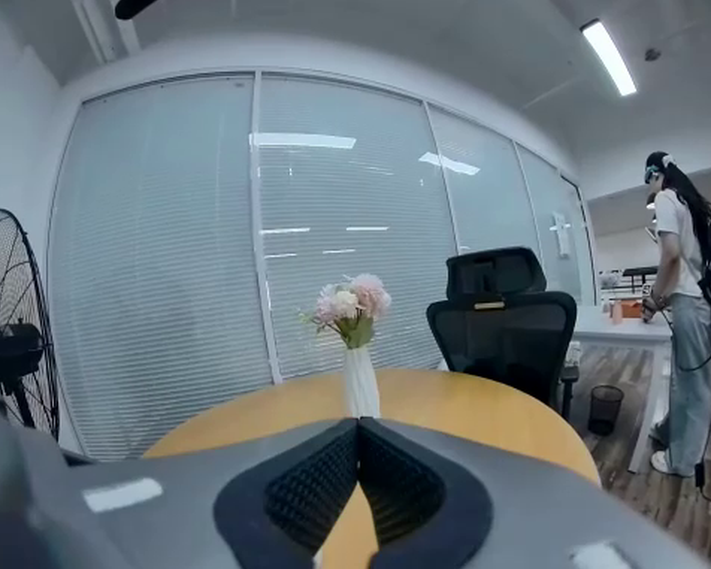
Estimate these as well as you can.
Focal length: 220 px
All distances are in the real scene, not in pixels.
- How far do you reckon point [489, 242] is from point [274, 333]?
- ~147 cm
- Estimate how far from the lens point [384, 111] is.
- ~124 cm
- Say the depth of point [274, 333].
- ~90 cm
- Range to point [295, 169]?
- ~101 cm
- Can you tell how far point [489, 242] is from the camera?
- ~144 cm
- In this picture, how far from the camera is point [495, 291]?
- ~63 cm
- Depth reading at point [380, 99]?
- ~124 cm
- Find the depth of point [468, 190].
- ~141 cm
